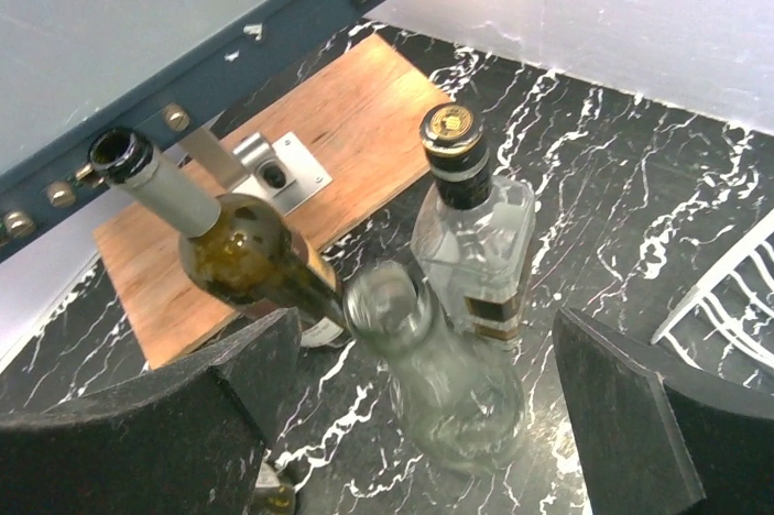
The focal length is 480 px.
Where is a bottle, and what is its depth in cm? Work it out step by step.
Position in the image: (250, 261)
Endpoints: (196, 283), (247, 194)
Span in the image = √((247 − 196)² + (283 − 194)²) = 103 px
Physical span ≈ 6.7 cm
Depth = focal length × physical span / span in the image = 480 × 6.7 / 103 = 31.2 cm
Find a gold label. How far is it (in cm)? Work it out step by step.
Position in the image: (451, 121)
Endpoints: (431, 122), (471, 122)
Span in the image = 471 − 431 = 40 px
Physical span ≈ 1.8 cm
Depth = focal length × physical span / span in the image = 480 × 1.8 / 40 = 21.6 cm
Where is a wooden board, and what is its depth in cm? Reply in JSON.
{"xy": [353, 110], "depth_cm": 58.3}
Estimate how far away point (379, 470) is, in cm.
41.9
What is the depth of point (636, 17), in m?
0.462
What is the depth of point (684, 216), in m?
0.464
